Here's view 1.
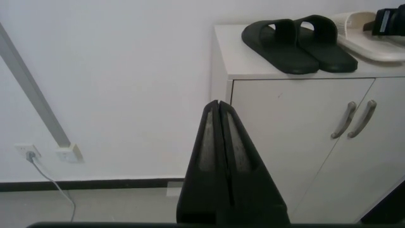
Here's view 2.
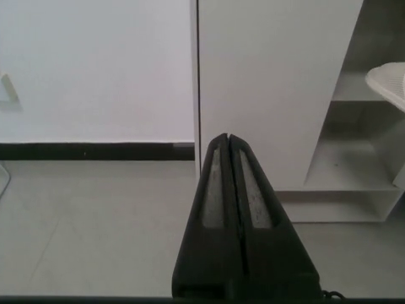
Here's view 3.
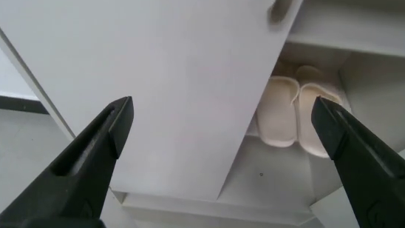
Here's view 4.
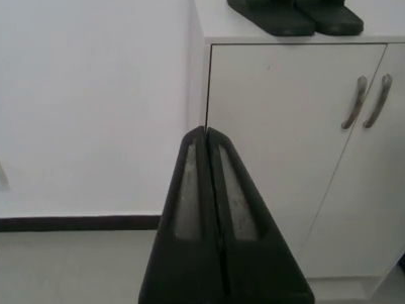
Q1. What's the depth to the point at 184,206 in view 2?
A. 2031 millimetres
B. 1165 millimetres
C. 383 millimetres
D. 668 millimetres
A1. D

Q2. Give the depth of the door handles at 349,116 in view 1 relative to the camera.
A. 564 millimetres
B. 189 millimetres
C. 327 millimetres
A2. C

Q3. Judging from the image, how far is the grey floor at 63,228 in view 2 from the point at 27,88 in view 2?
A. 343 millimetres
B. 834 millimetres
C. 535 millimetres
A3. A

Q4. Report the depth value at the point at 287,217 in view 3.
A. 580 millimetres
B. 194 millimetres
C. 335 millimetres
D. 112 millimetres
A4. A

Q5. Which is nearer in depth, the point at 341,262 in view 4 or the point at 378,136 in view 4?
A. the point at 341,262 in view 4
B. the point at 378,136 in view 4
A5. B

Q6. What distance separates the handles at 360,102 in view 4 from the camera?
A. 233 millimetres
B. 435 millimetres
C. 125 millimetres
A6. B

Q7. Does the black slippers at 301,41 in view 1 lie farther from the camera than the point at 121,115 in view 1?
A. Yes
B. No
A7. B

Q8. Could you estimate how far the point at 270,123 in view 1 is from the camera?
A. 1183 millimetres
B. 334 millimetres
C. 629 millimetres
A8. B

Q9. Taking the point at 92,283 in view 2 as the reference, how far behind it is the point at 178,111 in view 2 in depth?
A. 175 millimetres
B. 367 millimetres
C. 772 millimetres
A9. A

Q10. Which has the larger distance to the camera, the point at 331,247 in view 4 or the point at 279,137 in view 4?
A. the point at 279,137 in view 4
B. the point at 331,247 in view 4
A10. B

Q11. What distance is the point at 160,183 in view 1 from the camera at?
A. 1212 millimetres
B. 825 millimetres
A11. B

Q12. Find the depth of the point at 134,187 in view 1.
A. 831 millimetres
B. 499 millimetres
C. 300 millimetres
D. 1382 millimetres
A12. A

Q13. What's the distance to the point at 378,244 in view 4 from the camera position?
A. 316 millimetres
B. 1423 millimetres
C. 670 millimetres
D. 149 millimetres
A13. C

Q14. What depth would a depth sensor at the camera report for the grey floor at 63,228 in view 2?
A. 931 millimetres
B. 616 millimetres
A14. B

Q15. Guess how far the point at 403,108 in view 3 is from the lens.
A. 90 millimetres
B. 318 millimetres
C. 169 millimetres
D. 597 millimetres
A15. B

